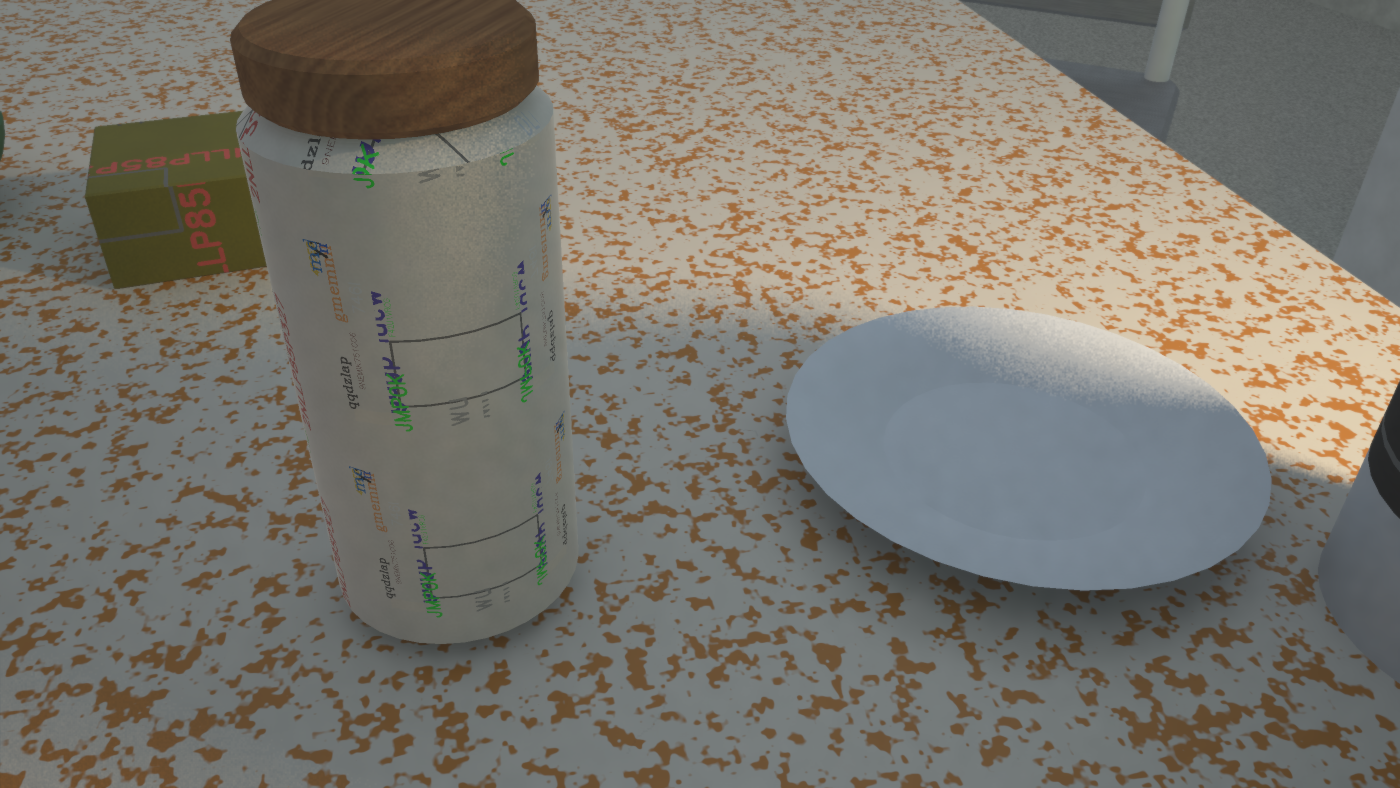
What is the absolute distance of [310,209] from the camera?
21.4cm

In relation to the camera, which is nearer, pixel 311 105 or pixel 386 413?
pixel 311 105

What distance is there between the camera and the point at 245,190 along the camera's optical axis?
1.422ft

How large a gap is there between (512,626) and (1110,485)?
0.611 ft

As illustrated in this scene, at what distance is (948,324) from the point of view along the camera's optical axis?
1.310ft

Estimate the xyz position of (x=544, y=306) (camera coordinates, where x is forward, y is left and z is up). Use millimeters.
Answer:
(247, 35, 20)

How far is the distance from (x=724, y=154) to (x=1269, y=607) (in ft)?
1.133

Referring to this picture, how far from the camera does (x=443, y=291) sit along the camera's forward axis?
225mm

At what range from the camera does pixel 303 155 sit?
8.26 inches

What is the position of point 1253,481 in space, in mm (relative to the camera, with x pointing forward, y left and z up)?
(325, -163, -26)

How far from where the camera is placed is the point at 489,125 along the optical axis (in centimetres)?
21.8

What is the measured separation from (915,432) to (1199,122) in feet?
8.028

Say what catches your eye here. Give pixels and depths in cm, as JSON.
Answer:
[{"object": "plate", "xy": [1028, 448], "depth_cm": 35.5}]

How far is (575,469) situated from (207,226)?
7.83 inches

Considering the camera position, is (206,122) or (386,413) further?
(206,122)

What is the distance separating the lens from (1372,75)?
2779mm

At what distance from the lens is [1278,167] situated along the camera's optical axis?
2.277 meters

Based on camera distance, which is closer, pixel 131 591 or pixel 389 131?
pixel 389 131
